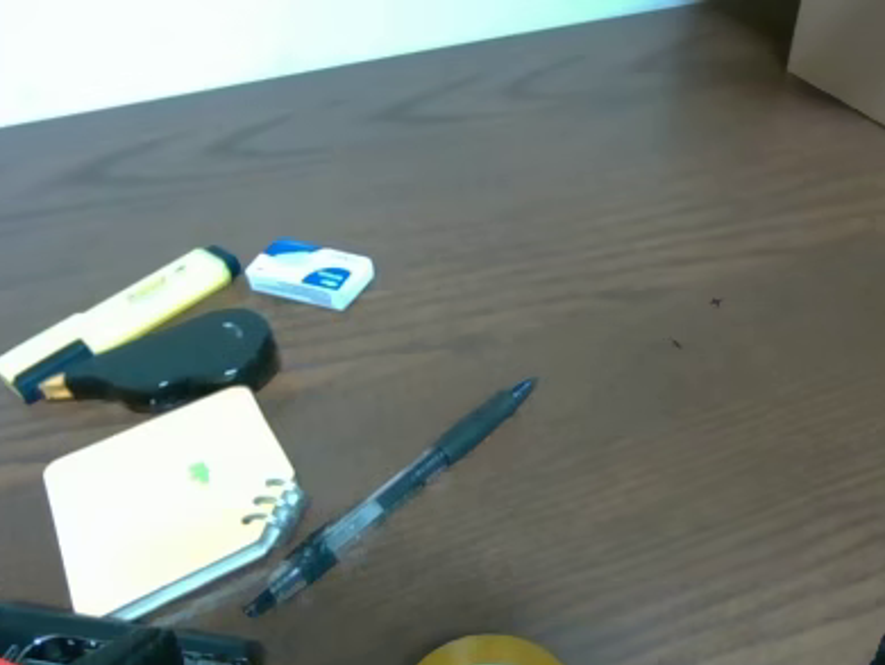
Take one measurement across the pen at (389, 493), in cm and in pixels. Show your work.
Actual size ≈ 14.5 cm
Opposite edges: (246, 613), (526, 379)
Size in pixels = √((526 − 246)² + (613 − 379)²) = 365 px
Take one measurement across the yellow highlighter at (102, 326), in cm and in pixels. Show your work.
Actual size ≈ 11.3 cm
Opposite edges: (8, 384), (225, 252)
Size in pixels = √((225 − 8)² + (384 − 252)²) = 254 px
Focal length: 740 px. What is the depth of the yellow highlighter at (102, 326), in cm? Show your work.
Distance from the camera = focal length × actual size ÷ size in pixels = 740 × 11.3 ÷ 254 = 32.9 cm
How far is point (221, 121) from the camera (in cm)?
50.6
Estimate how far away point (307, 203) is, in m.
0.428
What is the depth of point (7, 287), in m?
0.376
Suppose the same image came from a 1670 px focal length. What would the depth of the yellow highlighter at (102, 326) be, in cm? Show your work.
Distance from the camera = focal length × actual size ÷ size in pixels = 1670 × 11.3 ÷ 254 = 74.3 cm
